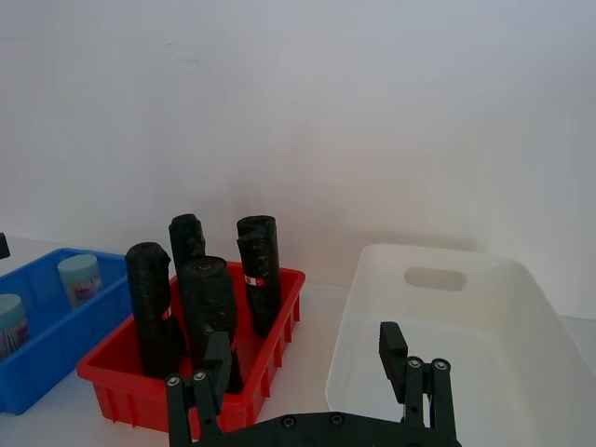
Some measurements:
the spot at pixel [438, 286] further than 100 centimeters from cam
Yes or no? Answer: no
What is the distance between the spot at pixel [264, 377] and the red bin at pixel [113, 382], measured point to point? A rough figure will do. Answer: 14 centimeters
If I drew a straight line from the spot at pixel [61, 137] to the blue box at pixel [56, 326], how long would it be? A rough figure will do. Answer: 41 centimeters
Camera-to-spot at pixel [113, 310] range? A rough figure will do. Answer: 49 centimeters
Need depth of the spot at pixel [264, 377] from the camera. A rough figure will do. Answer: 38 centimeters
